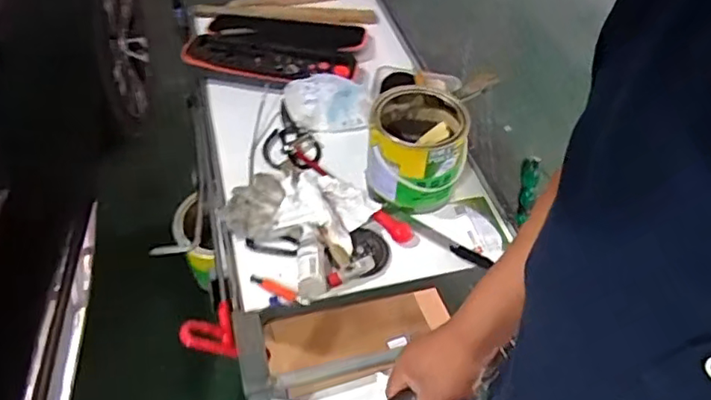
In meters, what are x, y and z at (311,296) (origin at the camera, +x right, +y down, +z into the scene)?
(-0.066, 0.143, 0.887)

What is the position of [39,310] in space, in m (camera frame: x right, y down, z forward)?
(-0.899, 0.313, 1.677)

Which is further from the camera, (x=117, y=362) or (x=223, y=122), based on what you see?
(x=117, y=362)

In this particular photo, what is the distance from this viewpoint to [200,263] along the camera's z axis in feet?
3.672

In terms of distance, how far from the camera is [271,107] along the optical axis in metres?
1.187

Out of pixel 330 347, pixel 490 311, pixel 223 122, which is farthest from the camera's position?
pixel 330 347

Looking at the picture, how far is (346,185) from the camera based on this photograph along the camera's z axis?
1.042 meters

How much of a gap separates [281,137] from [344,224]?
0.819ft

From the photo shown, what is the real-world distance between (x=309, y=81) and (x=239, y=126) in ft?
0.747

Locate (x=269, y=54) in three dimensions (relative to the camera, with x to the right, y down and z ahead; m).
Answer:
(-0.174, -0.297, 1.198)

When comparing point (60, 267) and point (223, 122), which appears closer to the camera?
point (223, 122)

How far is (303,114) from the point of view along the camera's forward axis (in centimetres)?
113.5

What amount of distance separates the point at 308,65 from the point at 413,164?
39.8cm

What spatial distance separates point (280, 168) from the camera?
1058 mm

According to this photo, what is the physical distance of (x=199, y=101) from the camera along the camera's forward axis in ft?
3.969

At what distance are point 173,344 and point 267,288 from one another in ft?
2.975

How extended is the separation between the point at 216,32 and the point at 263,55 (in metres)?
0.169

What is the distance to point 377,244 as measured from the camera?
965 millimetres

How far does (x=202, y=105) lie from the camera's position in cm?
122.1

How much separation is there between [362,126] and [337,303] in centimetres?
38.7

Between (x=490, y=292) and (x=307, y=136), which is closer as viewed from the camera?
(x=490, y=292)

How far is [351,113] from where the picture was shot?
1.142 metres

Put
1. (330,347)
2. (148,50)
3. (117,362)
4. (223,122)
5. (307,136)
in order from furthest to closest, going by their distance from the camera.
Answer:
(148,50)
(117,362)
(330,347)
(223,122)
(307,136)
